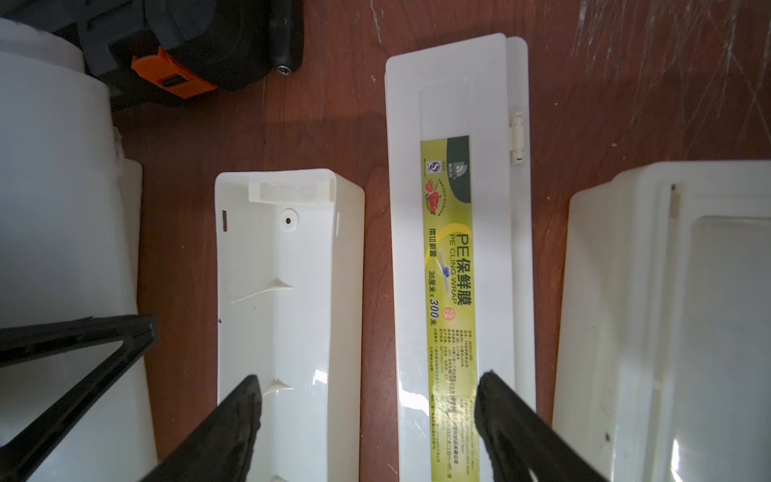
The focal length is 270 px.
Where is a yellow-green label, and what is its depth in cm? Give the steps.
Position in the image: (445, 168)
Edges: (426, 310), (474, 308)
Size in the image = √((474 - 426)² + (310 - 308)²) = 48 px
Real size ≈ 3.0 cm
Distance = focal length · real size / size in the image = 270 · 3.0 / 48 = 16.9 cm
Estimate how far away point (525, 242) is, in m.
0.172
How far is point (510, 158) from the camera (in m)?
0.165
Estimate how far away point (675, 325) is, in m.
0.105
